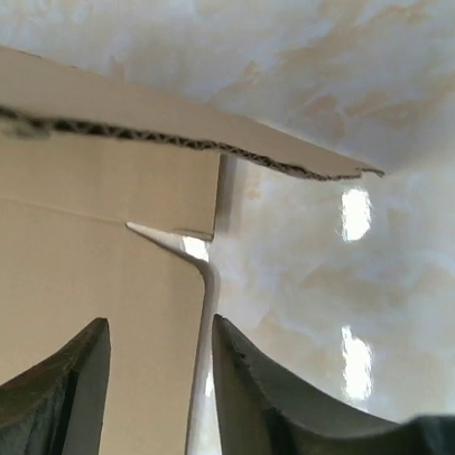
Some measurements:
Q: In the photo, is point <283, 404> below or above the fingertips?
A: In the photo, point <283, 404> is below the fingertips.
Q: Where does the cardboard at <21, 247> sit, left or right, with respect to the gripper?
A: Left, no doubt.
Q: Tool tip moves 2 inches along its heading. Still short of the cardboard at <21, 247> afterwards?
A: Yes.
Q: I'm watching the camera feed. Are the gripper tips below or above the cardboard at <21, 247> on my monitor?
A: The gripper tips appear below the cardboard at <21, 247> in the camera image.
